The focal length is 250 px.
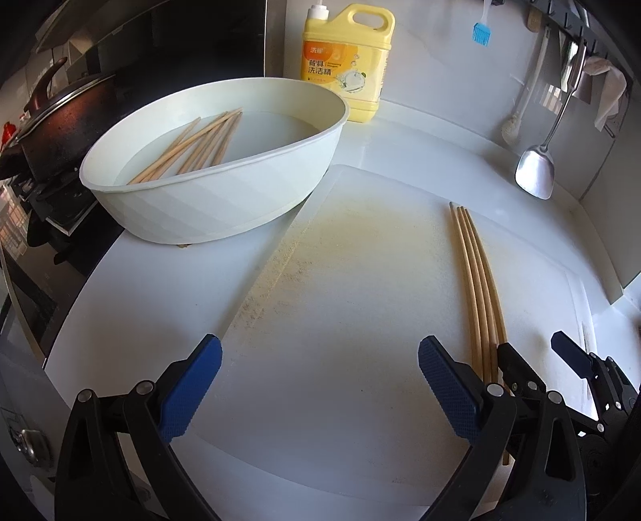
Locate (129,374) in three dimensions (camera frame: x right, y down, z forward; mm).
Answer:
(-134, 74, 121)

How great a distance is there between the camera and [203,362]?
0.088m

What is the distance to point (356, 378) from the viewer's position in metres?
0.130

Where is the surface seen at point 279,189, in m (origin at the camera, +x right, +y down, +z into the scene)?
(-0.030, -0.056, 0.167)

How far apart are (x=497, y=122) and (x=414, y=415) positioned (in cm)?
51.2

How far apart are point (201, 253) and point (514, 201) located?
429 millimetres

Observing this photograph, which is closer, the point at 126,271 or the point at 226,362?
the point at 226,362

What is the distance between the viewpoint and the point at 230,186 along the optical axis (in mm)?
138

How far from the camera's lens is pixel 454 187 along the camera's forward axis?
275 mm

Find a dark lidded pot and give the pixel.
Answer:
(52, 120)

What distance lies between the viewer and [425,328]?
0.495 ft

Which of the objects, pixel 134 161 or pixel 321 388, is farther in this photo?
pixel 134 161

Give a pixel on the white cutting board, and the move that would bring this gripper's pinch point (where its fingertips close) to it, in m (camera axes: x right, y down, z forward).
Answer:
(353, 305), offset (0.021, -0.011, 0.027)

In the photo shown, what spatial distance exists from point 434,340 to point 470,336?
0.075m

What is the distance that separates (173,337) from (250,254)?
87 millimetres

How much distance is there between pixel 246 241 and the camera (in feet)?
0.636

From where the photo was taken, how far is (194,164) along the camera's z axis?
0.718ft

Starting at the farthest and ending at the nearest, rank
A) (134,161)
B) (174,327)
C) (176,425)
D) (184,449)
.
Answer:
(134,161)
(174,327)
(184,449)
(176,425)

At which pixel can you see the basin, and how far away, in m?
[224,200], 0.147 m

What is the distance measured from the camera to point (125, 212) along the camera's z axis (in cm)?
13.3
